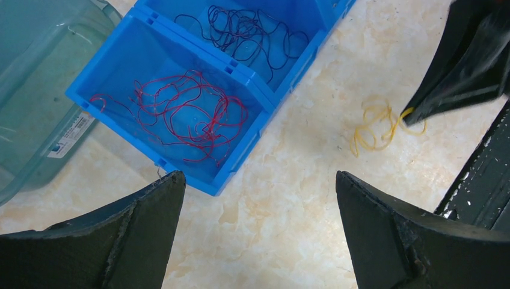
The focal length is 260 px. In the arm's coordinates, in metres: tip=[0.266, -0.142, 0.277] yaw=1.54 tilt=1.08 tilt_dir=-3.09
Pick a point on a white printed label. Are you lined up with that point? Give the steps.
White printed label: at (83, 120)
Spot straight below the gripper: (285, 192)
Offset right in the image ≈ -0.311 m
Offset up in the image ≈ 0.107 m
Image right, in the arm's axes = (cos(yaw), sin(yaw)) = (cos(1.54), sin(1.54)) = (0.031, 1.000)
Image up, in the arm's axes = (-sin(yaw), cos(yaw)) = (-1.000, 0.031)
Move = offset right × image right + offset up × image up = -0.311 × (0.031, 1.000) + 0.107 × (-1.000, 0.031) = (-0.117, -0.308) m
Goal = tip + move = (0.266, -0.142) + (-0.117, -0.308) = (0.149, -0.450) m
Distance to move = √((-0.117)² + (-0.308)²) = 0.329 m
Lined up (within 0.02 m)? 0.329 ≥ 0.02, so no
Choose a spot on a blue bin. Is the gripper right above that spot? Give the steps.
Blue bin: at (144, 54)
Spot straight below the gripper: (285, 192)
Offset right in the image ≈ -0.214 m
Offset up in the image ≈ 0.211 m
Image right, in the arm's axes = (cos(yaw), sin(yaw)) = (cos(1.54), sin(1.54)) = (0.031, 1.000)
Image up, in the arm's axes = (-sin(yaw), cos(yaw)) = (-1.000, 0.031)
Move = offset right × image right + offset up × image up = -0.214 × (0.031, 1.000) + 0.211 × (-1.000, 0.031) = (-0.218, -0.207) m
Goal = tip + move = (0.266, -0.142) + (-0.218, -0.207) = (0.048, -0.349) m
Distance to move = √((-0.218)² + (-0.207)²) = 0.301 m
Lined up (within 0.02 m)? 0.301 ≥ 0.02, so no
